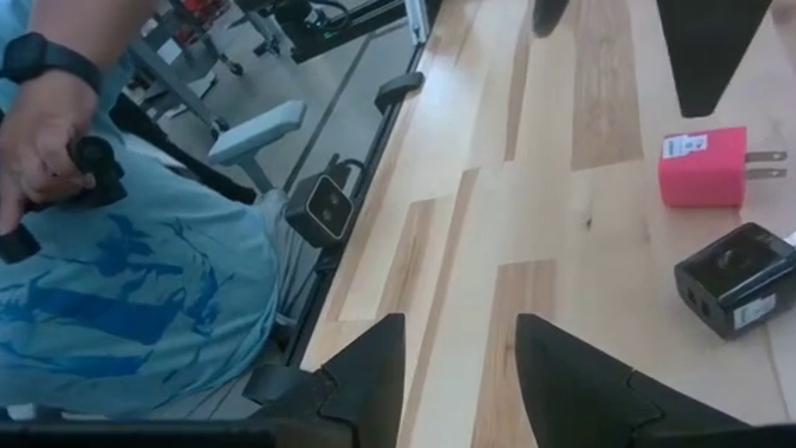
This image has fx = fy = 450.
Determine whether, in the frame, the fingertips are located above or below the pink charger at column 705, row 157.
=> below
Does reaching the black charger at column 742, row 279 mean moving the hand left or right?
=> right
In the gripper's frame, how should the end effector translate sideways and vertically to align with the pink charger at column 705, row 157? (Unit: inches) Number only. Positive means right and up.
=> 5.4, 0.8
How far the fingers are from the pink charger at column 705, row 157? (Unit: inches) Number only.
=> 7.7
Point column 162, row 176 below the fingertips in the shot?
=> no
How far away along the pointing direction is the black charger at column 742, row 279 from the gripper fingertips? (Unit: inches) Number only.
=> 2.9
